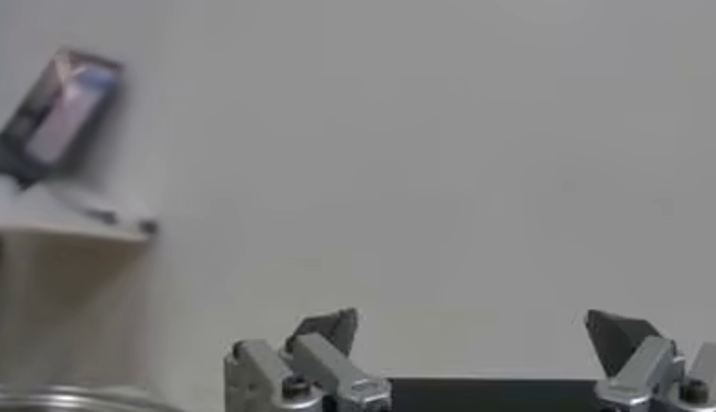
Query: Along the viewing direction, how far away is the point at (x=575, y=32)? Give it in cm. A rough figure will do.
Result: The distance from the camera to the point at (x=575, y=32) is 51 cm.
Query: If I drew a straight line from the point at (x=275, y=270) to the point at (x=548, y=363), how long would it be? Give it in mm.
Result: Measured in 3D, the distance from the point at (x=275, y=270) to the point at (x=548, y=363) is 397 mm.
